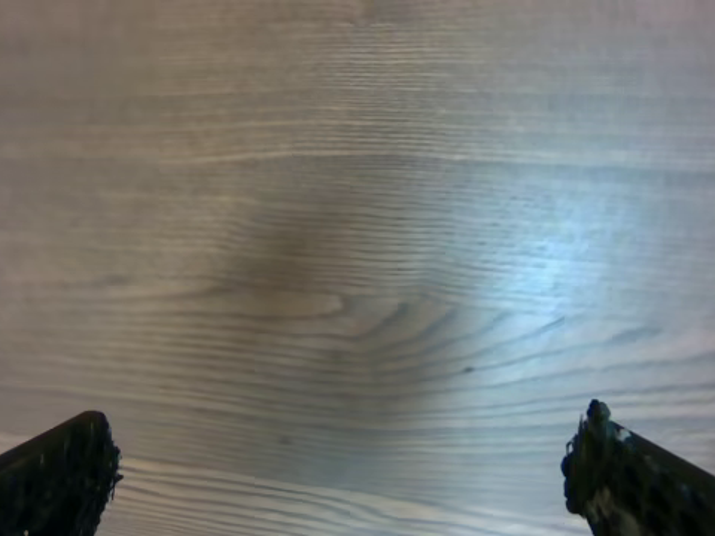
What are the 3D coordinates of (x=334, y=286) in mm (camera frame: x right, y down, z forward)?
(-15, 12, 306)

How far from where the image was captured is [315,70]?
0.308 metres

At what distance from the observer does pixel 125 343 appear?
0.326 meters

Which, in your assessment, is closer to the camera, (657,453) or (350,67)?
(657,453)

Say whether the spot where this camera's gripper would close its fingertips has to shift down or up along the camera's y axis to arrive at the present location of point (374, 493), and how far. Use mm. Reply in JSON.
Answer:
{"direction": "down", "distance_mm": 107}

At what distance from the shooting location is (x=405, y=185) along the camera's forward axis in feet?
0.983

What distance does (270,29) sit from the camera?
31.2cm

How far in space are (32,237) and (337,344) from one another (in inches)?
9.06

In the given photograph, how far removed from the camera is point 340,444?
0.305 m

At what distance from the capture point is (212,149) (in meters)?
0.318

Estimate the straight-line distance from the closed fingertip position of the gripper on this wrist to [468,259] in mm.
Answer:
214

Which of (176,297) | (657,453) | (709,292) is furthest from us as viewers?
(176,297)

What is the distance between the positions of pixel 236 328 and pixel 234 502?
0.115m

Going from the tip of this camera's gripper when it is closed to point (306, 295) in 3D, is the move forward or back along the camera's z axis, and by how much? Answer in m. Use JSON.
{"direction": "forward", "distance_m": 0.213}

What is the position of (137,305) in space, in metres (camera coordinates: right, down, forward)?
(-0.149, 0.026, 0.325)

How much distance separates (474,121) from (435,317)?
0.122m

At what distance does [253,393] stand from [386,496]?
0.346 ft

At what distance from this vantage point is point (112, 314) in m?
0.328

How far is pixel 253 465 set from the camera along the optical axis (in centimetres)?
31.3

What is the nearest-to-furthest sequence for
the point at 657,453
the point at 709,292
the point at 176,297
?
the point at 657,453
the point at 709,292
the point at 176,297

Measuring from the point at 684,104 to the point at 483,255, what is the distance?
0.467 feet

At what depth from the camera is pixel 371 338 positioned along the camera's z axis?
0.991ft

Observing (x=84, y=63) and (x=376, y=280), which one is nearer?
(x=376, y=280)

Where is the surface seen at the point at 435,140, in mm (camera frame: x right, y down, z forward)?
(48, -78, 298)

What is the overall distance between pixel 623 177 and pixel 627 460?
244 millimetres

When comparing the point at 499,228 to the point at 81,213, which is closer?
the point at 499,228

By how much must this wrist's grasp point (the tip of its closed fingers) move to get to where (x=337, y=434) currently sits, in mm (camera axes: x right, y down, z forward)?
(-11, 71, 210)
